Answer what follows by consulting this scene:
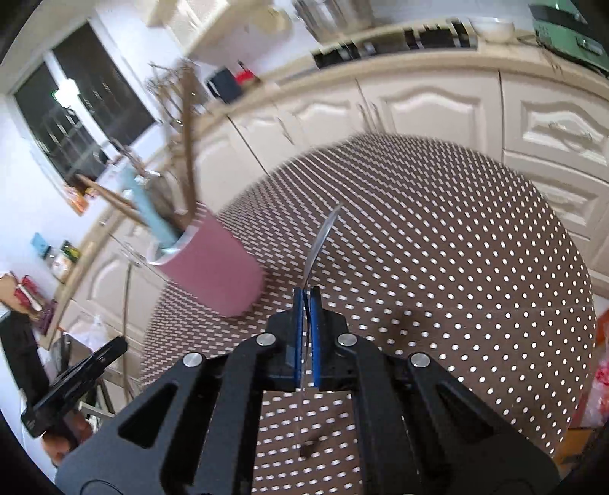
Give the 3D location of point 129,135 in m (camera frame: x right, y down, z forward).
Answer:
(-1.283, -0.722, 1.234)

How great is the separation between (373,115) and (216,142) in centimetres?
84.4

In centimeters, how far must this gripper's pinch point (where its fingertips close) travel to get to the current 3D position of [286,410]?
11.1

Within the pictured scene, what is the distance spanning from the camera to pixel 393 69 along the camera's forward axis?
0.465m

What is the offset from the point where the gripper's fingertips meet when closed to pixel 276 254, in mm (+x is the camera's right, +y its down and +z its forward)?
(-36, -12, 151)

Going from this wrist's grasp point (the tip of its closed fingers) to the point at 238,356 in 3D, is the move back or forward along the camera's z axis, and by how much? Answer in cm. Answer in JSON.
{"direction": "back", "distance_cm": 6.2}

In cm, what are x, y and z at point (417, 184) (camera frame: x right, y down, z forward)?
(13.1, -5.9, 24.9)

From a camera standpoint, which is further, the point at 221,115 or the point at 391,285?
the point at 221,115

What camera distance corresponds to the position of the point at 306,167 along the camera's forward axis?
1.286 feet

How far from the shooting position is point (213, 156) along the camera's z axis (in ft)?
3.696

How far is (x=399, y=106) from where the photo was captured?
21.75 inches

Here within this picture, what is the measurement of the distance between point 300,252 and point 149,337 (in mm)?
285

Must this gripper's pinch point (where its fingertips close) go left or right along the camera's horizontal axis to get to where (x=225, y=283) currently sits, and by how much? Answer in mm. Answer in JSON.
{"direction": "left", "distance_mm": 81}

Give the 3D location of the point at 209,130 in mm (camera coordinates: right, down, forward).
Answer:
(-504, -548, 1073)

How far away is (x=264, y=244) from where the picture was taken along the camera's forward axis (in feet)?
0.999

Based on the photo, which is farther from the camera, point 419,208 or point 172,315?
point 172,315

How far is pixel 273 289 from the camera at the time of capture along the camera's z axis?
9.70 inches

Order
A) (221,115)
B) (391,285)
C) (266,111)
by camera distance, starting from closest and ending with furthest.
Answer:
(391,285)
(266,111)
(221,115)

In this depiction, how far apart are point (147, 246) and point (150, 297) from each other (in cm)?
29.4

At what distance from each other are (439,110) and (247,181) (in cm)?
108.6

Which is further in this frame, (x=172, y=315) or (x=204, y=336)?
(x=172, y=315)

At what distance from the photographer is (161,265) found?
7.12 inches

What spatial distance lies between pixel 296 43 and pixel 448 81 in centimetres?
112.2

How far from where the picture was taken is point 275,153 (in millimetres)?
1148

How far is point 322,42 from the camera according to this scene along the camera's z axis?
26.97 inches

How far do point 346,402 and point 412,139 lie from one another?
1.145 feet

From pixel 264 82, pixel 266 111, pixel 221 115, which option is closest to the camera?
pixel 266 111
